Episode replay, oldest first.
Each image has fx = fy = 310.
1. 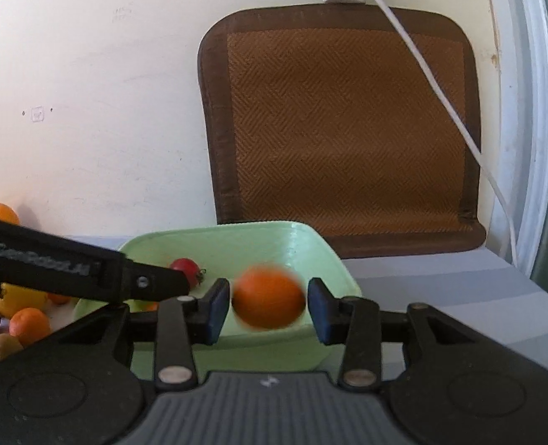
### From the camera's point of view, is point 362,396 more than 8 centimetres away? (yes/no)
no

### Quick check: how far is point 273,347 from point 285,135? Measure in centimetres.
28.9 centimetres

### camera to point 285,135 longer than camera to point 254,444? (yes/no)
yes

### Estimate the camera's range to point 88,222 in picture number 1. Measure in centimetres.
45.4 centimetres

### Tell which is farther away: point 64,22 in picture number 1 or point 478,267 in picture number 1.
point 64,22 in picture number 1

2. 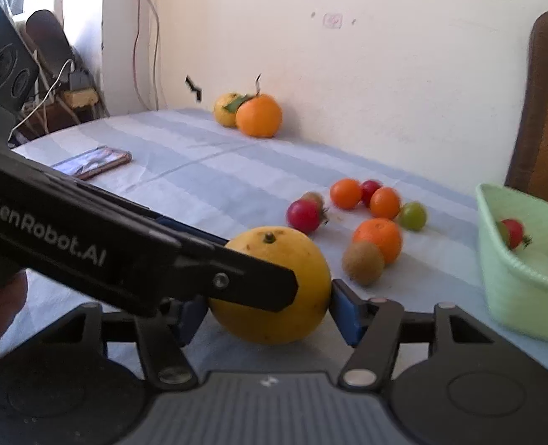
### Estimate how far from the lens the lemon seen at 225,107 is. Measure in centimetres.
51.9 centimetres

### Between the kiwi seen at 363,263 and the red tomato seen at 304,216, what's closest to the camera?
the kiwi

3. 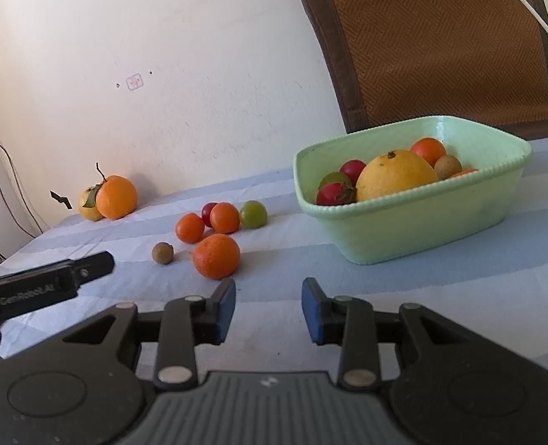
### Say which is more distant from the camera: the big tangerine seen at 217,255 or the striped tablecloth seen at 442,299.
the big tangerine

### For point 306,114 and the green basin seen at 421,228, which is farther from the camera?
point 306,114

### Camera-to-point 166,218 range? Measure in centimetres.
42.2 centimetres

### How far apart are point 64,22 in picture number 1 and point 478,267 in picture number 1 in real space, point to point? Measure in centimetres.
67.3 centimetres

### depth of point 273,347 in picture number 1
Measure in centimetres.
13.4 centimetres

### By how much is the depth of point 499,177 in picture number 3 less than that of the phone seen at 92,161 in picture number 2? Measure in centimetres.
20.2 centimetres

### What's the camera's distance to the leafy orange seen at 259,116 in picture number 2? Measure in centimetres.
49.0 centimetres

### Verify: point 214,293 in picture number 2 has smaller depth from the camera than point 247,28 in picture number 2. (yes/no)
yes

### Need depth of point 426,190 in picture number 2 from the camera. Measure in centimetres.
37.5 centimetres

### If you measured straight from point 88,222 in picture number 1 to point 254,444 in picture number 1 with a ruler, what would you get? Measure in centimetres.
51.5 centimetres

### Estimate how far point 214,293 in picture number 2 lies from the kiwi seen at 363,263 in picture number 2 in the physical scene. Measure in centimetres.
12.2 centimetres

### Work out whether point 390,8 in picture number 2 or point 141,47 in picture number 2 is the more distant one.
point 141,47 in picture number 2

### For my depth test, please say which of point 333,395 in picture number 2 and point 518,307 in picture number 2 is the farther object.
point 518,307 in picture number 2

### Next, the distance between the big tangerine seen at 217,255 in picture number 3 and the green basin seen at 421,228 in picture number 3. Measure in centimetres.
14.4 centimetres

